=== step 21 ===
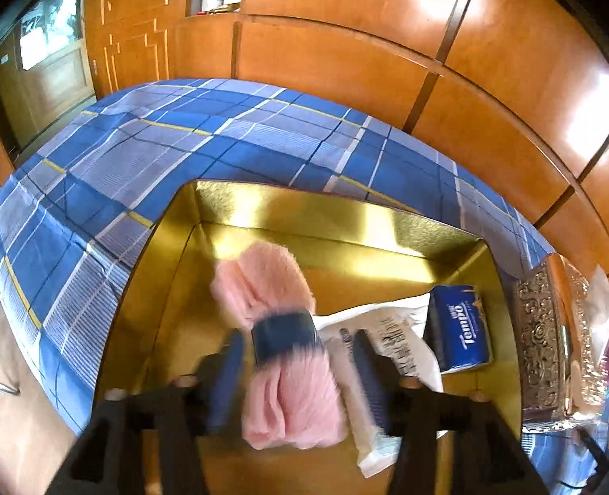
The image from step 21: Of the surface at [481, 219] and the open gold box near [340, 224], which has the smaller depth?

The open gold box near [340, 224]

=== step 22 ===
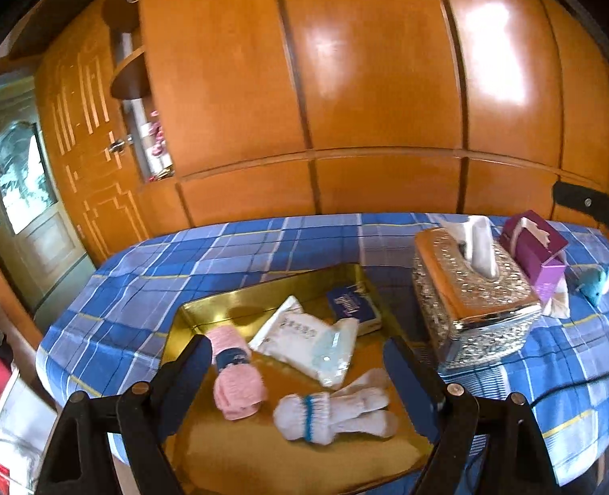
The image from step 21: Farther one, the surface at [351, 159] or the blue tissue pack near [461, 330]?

The surface at [351, 159]

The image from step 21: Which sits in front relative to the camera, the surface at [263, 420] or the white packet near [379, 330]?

The surface at [263, 420]

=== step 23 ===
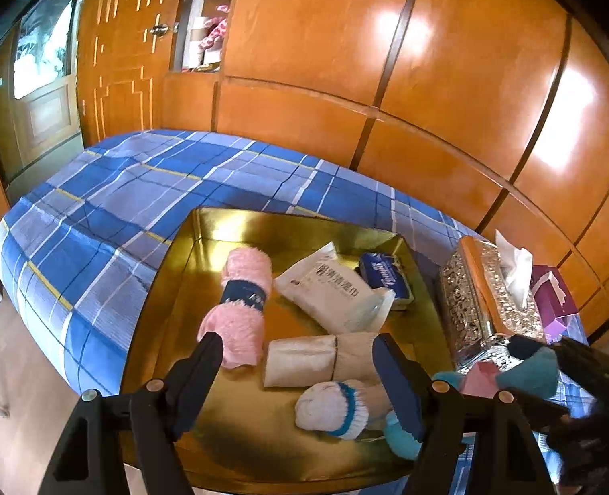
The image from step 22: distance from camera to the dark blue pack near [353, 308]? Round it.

30 cm

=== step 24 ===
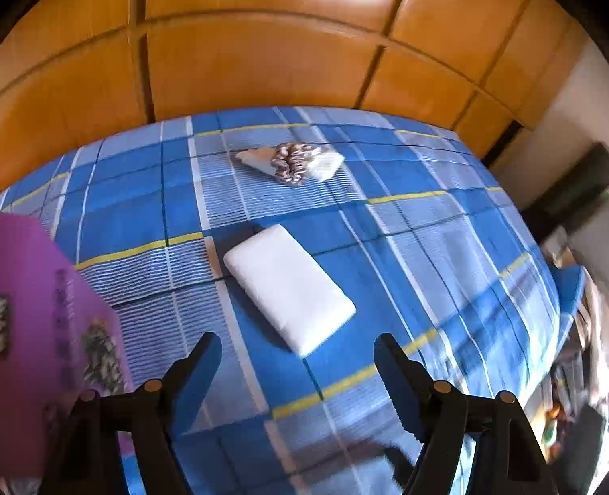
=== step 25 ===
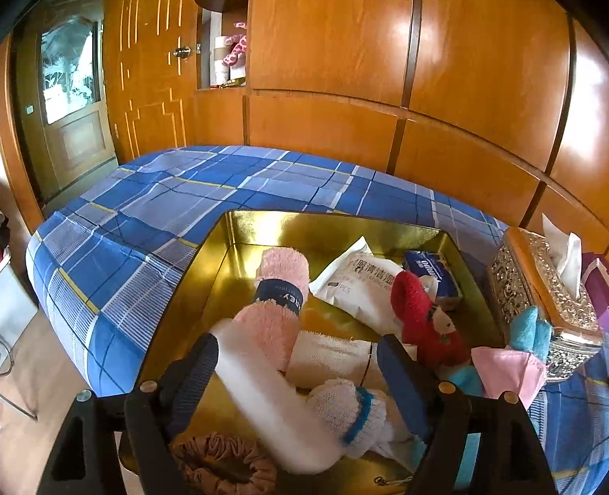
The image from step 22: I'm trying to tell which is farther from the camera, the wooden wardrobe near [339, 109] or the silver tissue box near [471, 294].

The wooden wardrobe

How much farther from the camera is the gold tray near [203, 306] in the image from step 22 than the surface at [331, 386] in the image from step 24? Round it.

18 cm

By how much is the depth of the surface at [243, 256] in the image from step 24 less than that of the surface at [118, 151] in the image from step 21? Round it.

7 cm

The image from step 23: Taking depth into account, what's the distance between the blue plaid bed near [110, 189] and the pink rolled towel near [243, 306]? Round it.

38 cm

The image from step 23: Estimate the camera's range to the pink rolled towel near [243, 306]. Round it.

20 cm

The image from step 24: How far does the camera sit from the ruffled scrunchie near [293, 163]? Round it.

23 cm

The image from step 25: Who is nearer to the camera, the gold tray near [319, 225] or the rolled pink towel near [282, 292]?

The rolled pink towel

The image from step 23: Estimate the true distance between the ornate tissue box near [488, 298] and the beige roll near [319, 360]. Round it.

19 cm

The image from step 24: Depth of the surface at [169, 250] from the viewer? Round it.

19 cm

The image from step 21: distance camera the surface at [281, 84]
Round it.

43 cm

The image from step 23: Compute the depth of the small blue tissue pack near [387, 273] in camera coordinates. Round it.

29 cm

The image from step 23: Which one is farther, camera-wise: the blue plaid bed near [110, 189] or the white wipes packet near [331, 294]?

The blue plaid bed

